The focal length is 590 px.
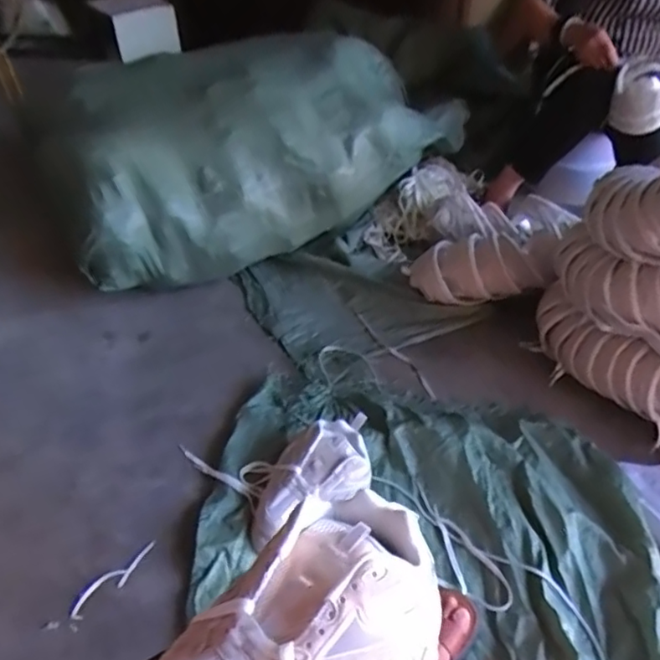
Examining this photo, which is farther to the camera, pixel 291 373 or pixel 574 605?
pixel 291 373

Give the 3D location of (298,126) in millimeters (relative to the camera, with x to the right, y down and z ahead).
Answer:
(-63, -408, 1187)

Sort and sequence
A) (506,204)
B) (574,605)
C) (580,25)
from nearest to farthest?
1. (574,605)
2. (580,25)
3. (506,204)

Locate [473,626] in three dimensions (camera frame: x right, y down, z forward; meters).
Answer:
(0.199, 0.409, 0.818)

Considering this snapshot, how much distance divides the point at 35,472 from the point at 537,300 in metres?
1.019

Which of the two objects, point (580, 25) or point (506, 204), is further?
point (506, 204)

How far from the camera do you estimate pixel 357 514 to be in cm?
45.2

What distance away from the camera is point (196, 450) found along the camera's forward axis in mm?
1054

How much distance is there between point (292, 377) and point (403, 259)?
0.456 meters

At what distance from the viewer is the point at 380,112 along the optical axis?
1242 millimetres

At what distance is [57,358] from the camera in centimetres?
115.6

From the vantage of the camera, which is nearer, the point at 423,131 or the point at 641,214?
the point at 641,214

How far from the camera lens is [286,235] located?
1295mm

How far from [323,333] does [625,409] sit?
60.4 cm

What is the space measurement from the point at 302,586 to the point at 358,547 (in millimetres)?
48

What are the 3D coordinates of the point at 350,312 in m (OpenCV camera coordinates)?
(0.045, -0.038, 1.296)

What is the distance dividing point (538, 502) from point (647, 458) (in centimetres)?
25.8

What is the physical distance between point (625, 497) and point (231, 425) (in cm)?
66.0

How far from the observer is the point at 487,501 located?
0.946 m

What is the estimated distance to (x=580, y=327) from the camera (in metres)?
1.133

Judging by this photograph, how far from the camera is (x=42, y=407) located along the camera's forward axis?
1.074 metres

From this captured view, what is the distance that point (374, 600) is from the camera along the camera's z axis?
1.238ft

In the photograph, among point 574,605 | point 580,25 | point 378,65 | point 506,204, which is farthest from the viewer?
point 506,204
